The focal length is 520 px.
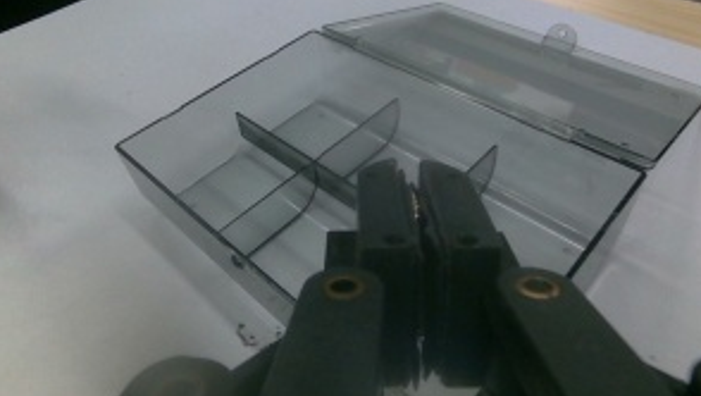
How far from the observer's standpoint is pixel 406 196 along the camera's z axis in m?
0.09

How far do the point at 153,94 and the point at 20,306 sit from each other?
0.507ft

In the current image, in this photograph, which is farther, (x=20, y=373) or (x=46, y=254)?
(x=46, y=254)

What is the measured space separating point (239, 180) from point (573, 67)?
0.20m

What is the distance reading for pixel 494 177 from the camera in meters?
0.24

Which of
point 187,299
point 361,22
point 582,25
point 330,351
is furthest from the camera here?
point 361,22

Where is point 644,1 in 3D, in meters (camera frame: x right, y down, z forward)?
(0.225, -0.151, 0.382)

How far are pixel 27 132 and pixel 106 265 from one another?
5.34 inches

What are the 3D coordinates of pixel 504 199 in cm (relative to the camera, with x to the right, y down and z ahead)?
(7.1, 0.0, 23.8)

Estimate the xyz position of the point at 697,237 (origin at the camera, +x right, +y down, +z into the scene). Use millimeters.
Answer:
(147, 17, 216)

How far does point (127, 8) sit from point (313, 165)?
290mm

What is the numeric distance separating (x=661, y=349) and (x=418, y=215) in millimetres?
147

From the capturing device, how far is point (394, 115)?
0.27m

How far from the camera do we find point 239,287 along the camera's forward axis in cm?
22.5

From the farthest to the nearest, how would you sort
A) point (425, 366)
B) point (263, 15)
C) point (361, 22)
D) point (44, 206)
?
point (263, 15)
point (361, 22)
point (44, 206)
point (425, 366)

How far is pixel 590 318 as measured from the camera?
6.3 cm

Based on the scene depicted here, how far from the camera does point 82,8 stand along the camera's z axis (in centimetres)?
43.3

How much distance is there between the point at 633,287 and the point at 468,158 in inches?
3.51

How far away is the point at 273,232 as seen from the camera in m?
0.24

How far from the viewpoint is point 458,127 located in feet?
0.80

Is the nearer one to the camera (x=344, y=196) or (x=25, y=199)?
(x=344, y=196)

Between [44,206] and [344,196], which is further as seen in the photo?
[44,206]

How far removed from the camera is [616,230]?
0.623ft
